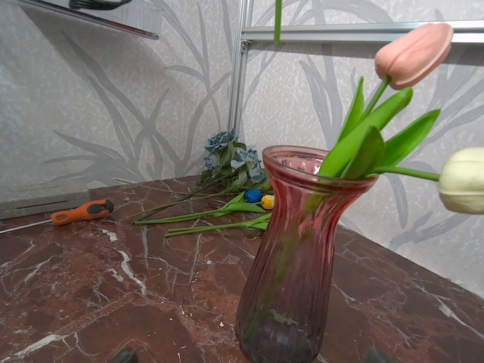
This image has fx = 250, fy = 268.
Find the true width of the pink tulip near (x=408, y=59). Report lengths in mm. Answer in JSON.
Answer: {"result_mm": 31}
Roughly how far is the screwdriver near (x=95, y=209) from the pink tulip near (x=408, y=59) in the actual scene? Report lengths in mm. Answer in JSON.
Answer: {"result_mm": 519}
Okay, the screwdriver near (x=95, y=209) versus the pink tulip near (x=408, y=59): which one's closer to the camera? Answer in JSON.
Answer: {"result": "pink tulip"}
